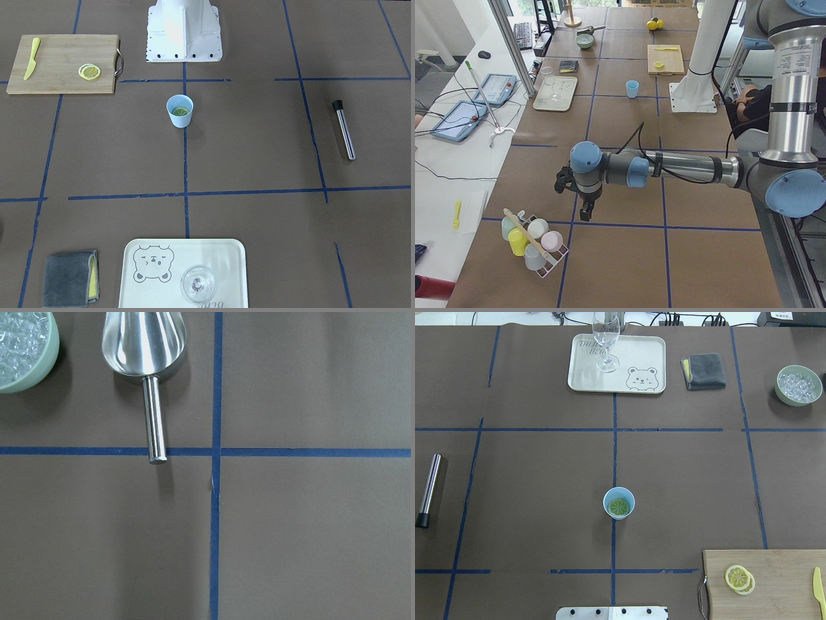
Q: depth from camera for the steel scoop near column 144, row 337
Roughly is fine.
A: 34 centimeters
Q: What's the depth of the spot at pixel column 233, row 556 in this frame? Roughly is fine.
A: 34 centimeters
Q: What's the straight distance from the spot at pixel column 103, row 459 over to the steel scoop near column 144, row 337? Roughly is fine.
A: 15 centimeters
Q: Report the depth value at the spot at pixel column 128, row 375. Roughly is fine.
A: 32 centimeters
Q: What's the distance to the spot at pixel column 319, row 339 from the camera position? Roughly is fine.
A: 36 centimeters
